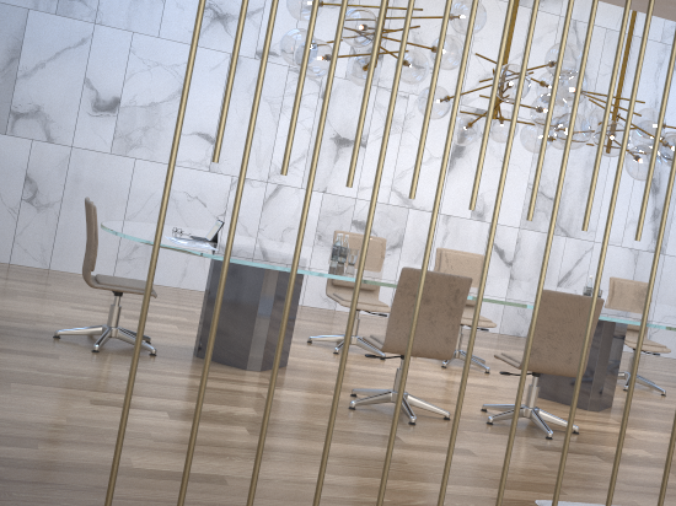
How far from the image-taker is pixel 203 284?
11.6 metres

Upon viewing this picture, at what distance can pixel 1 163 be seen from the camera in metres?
11.0

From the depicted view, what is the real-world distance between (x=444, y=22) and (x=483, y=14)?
170 inches

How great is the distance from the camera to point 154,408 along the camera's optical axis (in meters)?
6.33

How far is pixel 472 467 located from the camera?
6.22 meters

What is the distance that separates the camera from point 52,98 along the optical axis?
11.0m

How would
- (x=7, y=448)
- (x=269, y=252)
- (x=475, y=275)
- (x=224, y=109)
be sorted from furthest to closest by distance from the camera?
1. (x=475, y=275)
2. (x=269, y=252)
3. (x=7, y=448)
4. (x=224, y=109)

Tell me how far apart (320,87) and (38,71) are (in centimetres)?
284

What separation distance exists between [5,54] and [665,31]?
7.41 m

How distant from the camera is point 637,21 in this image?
12577 millimetres

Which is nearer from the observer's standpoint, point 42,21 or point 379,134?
point 42,21

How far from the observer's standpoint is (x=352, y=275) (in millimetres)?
7408

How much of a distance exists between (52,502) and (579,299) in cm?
398

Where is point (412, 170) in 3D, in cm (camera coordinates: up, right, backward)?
(92, 83, -1207)

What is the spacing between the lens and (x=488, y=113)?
3972mm

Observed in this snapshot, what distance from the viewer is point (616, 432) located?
795 cm

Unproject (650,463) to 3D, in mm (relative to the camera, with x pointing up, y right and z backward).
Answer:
(-1393, 2065, -7120)

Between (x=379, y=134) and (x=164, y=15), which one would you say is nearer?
(x=164, y=15)

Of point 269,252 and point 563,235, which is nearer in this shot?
point 269,252

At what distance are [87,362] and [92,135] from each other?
444 cm

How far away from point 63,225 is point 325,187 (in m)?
2.71

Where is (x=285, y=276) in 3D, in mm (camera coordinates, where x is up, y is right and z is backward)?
(-170, -372, -7962)

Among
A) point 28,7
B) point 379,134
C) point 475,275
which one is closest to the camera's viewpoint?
point 475,275
